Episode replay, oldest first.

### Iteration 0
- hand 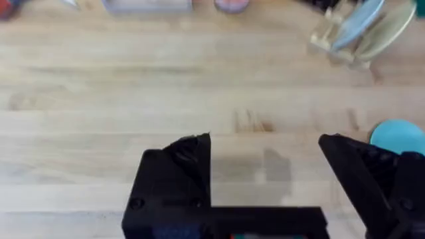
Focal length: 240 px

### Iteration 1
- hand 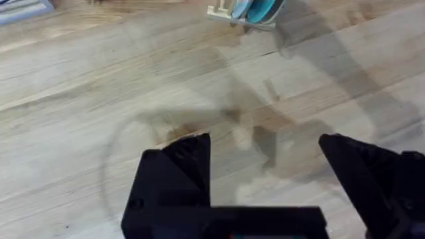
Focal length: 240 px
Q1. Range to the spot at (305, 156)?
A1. About 45.0 centimetres

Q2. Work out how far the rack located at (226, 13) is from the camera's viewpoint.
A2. About 43.9 centimetres

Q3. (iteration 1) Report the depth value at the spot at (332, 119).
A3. About 46.0 centimetres

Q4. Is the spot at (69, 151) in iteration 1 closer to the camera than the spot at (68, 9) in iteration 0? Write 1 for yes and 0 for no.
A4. 1

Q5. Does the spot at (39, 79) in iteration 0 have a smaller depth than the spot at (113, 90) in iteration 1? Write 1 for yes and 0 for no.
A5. 0

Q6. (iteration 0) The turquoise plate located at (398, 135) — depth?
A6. About 45.7 centimetres

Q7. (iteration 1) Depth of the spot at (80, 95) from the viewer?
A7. About 41.0 centimetres

